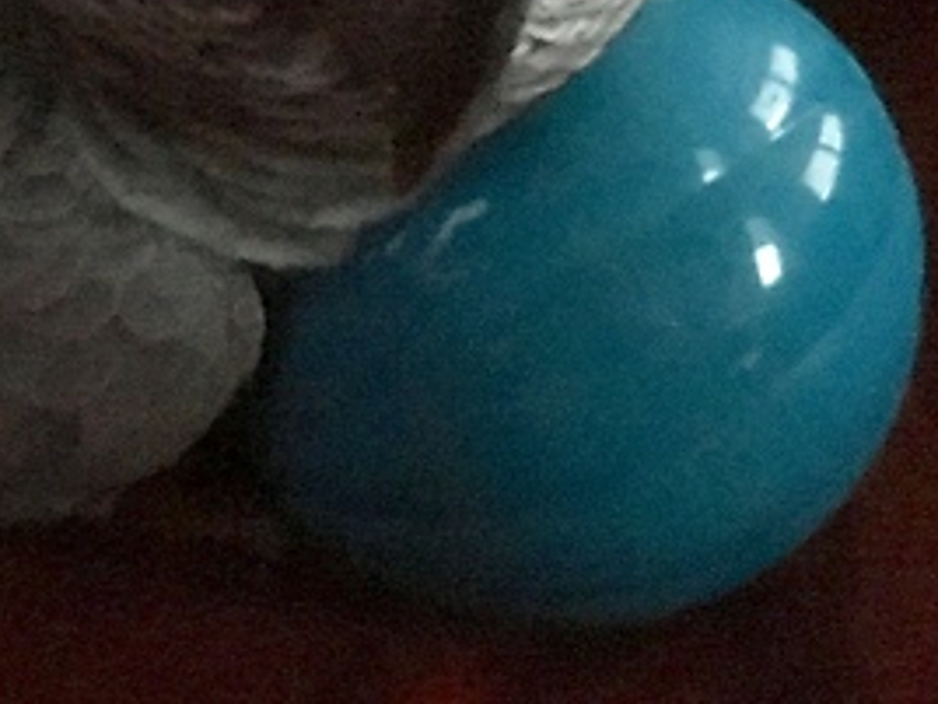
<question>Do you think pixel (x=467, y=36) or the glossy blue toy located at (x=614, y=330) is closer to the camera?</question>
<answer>Pixel (x=467, y=36).</answer>
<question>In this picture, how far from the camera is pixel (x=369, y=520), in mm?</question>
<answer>349 mm.</answer>
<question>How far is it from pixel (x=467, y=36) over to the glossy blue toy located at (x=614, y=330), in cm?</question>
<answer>6.0 cm.</answer>
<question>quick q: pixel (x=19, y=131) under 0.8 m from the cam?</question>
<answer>Yes.</answer>
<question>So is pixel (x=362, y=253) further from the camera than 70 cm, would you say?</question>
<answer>No.</answer>
